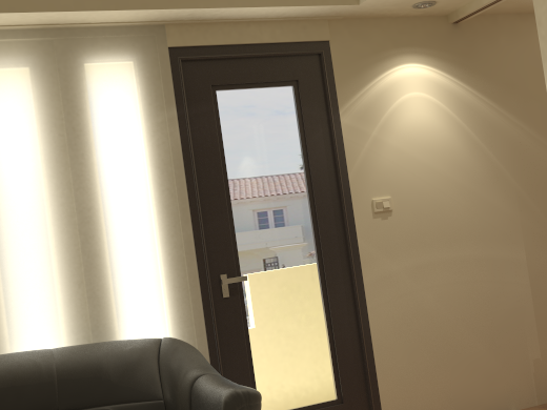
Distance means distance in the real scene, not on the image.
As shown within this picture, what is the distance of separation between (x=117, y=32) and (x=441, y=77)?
2.08 metres

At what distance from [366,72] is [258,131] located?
2.65ft

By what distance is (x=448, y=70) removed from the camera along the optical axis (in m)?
5.98

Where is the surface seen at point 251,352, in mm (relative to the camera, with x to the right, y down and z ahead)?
(-121, 850, 5405)

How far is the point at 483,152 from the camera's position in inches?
237

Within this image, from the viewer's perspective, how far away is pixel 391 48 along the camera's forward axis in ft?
19.2

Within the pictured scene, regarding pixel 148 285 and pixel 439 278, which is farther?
pixel 439 278

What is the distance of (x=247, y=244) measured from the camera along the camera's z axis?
5.46 m

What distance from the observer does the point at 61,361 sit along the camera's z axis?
4.63 meters

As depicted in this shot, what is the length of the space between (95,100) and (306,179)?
1.32m

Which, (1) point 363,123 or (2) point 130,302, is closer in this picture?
(2) point 130,302

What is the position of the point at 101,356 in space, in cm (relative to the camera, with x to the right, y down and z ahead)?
(-84, 75, 469)

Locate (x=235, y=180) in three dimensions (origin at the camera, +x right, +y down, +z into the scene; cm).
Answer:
(-22, -14, 547)

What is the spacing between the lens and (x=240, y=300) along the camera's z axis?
17.7 ft

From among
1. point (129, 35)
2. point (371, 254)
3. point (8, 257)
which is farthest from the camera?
point (371, 254)

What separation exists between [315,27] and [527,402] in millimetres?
2753

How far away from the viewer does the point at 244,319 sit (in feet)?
17.7

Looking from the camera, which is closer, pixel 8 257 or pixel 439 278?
pixel 8 257

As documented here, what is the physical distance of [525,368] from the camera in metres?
5.97

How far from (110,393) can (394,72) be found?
264 cm

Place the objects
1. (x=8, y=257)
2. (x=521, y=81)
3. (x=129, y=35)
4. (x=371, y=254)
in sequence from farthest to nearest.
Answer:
1. (x=521, y=81)
2. (x=371, y=254)
3. (x=129, y=35)
4. (x=8, y=257)

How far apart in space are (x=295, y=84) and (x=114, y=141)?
1164 millimetres

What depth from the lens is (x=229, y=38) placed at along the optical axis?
215 inches
